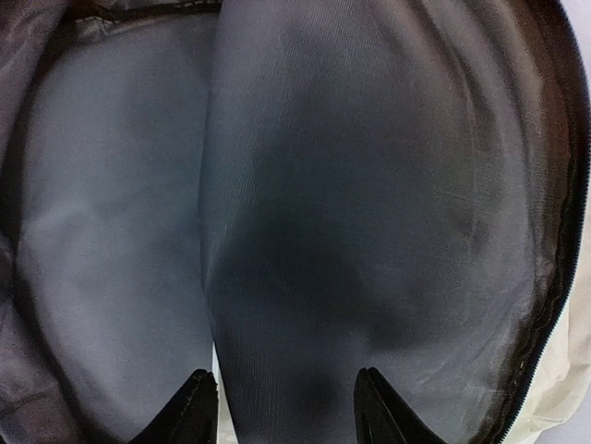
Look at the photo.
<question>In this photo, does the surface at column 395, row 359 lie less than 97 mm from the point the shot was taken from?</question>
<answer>no</answer>
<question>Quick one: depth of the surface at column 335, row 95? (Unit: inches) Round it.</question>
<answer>roughly 5 in</answer>
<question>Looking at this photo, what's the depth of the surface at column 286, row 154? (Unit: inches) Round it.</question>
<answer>roughly 5 in</answer>
